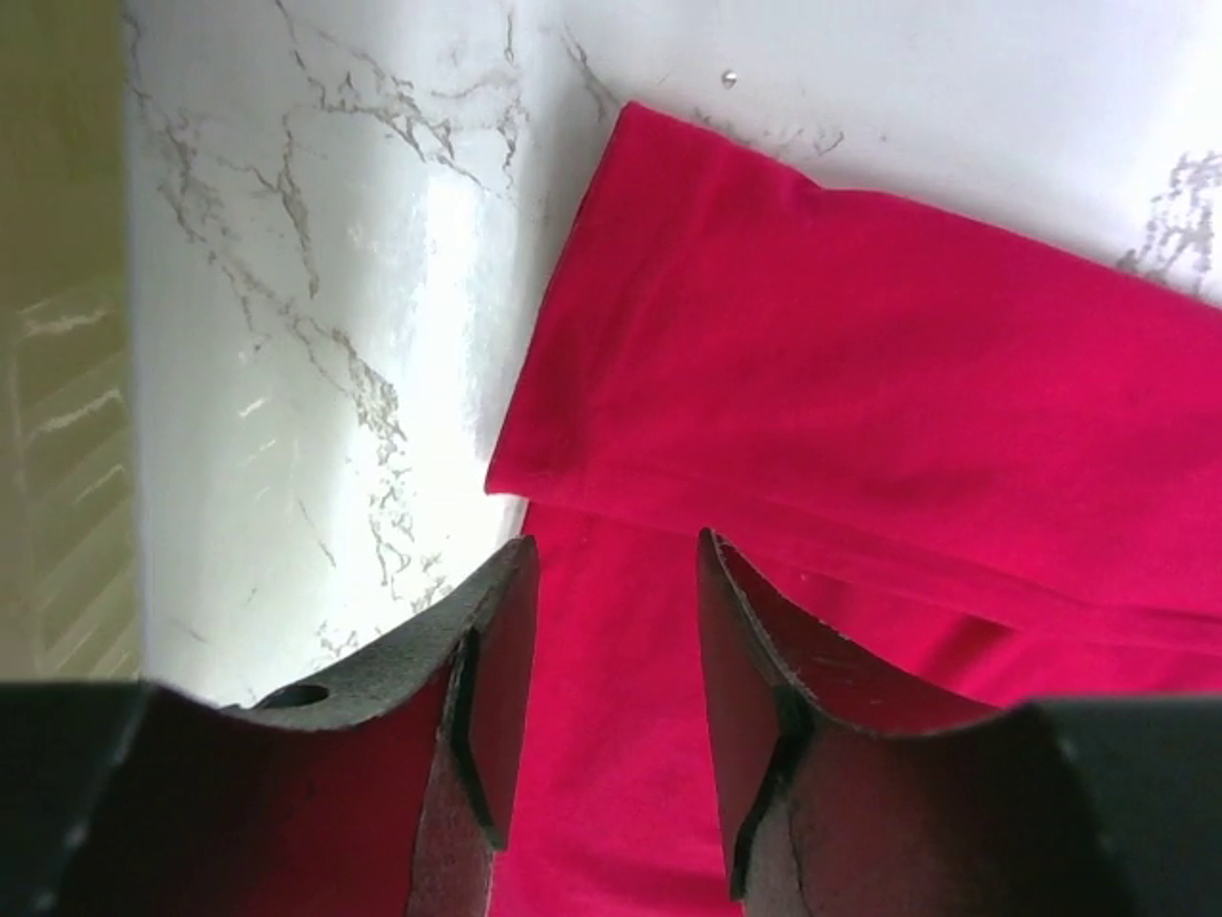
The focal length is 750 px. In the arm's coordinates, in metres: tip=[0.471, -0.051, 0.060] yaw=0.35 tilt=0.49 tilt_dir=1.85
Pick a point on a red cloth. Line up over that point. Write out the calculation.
Red cloth: pixel (860, 325)
Going straight down, the gripper lands at: (609, 477)
Offset right in the image ≈ 0.058 m
Offset up in the image ≈ 0.037 m
Image right, in the arm's axes = (cos(yaw), sin(yaw)) = (cos(0.35), sin(0.35)) = (0.939, 0.343)
Image up, in the arm's axes = (-sin(yaw), cos(yaw)) = (-0.343, 0.939)
Move = offset right · image right + offset up · image up = 0.058 · (0.939, 0.343) + 0.037 · (-0.343, 0.939) = (0.042, 0.055) m
New position = tip + move = (0.471, -0.051) + (0.042, 0.055) = (0.513, 0.004) m
Length of the move = √(0.042² + 0.055²) = 0.069 m
Lined up to begin with (within 0.02 m)? 0.069 ≥ 0.02, so no
